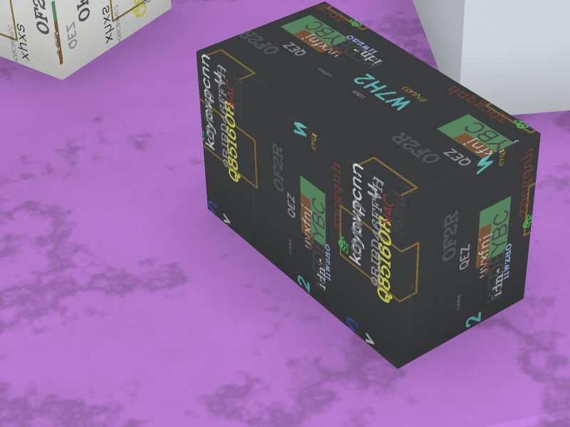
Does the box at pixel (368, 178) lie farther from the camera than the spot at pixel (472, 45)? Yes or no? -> no
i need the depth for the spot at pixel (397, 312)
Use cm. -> It's 49.3 cm away.
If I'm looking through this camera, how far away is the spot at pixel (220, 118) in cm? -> Estimated at 54.7 cm.
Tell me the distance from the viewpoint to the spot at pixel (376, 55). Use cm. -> About 53.5 cm from the camera.
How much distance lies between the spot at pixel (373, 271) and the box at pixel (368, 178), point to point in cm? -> Just about 3.9 cm.
